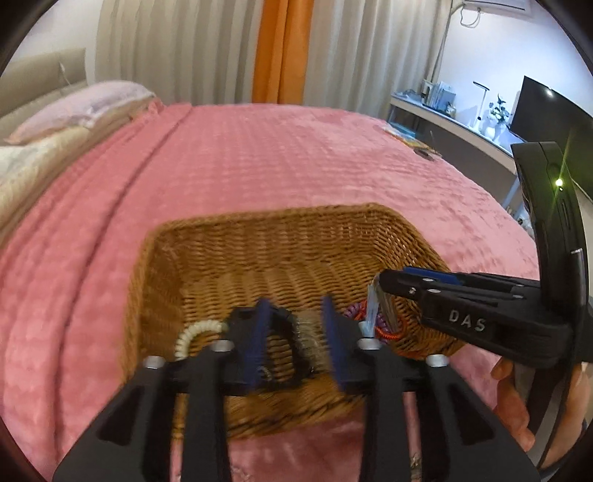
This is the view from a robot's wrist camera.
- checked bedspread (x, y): Checked bedspread not visible
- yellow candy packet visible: Nope
